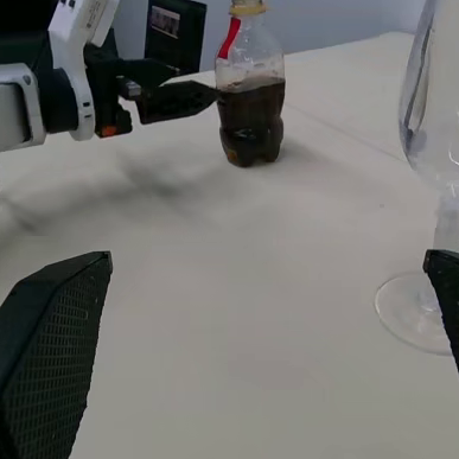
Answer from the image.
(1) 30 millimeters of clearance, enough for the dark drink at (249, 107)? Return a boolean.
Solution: False
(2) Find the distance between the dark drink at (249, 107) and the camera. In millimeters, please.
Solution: 418
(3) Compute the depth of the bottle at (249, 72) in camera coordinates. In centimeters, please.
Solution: 40.4
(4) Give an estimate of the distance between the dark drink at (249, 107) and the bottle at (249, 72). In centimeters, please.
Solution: 3.0
